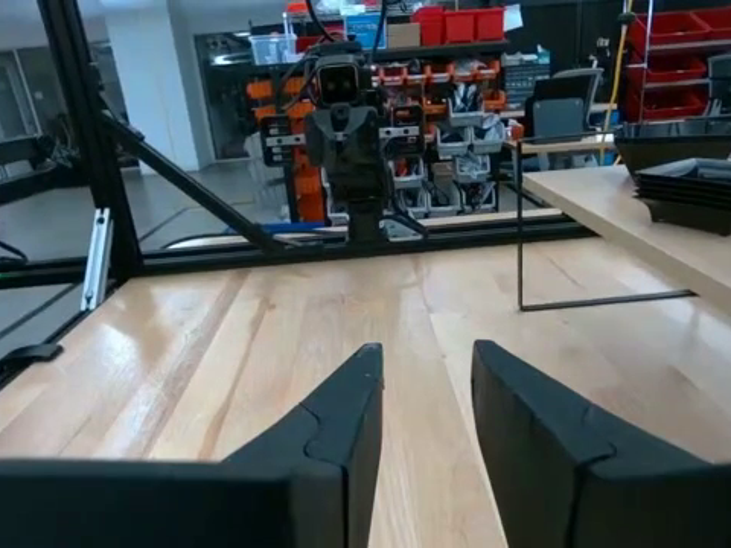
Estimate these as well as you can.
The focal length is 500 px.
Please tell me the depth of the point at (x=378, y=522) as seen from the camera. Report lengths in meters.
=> Approx. 0.309 meters.
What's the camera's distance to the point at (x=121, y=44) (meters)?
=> Approx. 4.105 meters.
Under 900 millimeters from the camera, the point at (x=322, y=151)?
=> Yes.
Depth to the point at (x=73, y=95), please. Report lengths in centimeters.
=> Approx. 67.9 centimeters.
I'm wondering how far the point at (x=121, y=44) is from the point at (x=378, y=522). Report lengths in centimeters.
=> Approx. 475.0 centimeters.
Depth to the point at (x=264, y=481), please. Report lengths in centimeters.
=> Approx. 3.7 centimeters.
